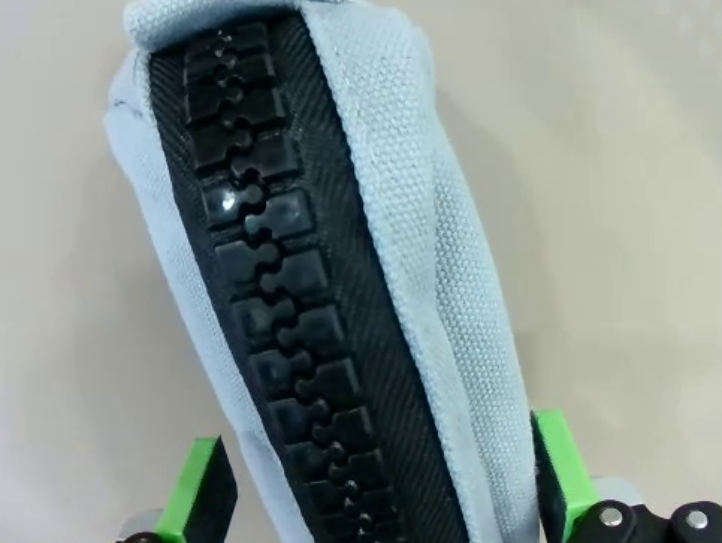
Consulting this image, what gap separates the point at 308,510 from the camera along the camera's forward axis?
0.284ft

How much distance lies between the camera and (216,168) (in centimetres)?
7.5

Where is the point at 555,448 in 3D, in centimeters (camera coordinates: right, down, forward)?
(4.7, 4.2, 12.1)

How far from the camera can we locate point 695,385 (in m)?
0.195

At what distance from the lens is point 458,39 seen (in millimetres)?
148

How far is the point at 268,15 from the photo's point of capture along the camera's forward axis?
0.257 feet

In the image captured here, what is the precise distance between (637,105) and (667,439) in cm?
14.0

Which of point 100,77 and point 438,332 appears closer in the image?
point 438,332

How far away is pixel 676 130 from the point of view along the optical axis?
16.2 centimetres

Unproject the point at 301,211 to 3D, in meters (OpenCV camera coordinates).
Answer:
(-0.008, -0.008, 0.075)

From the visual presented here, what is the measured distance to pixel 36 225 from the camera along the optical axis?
150mm

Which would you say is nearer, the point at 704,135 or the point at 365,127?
the point at 365,127

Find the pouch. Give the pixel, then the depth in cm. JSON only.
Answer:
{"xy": [305, 261], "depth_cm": 7.6}

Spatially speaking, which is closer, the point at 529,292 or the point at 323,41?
the point at 323,41

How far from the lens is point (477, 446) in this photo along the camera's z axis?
0.097 metres

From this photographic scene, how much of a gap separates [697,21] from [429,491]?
6.97 inches

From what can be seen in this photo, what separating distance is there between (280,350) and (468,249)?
3.6 cm

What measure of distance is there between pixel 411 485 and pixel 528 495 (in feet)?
0.124
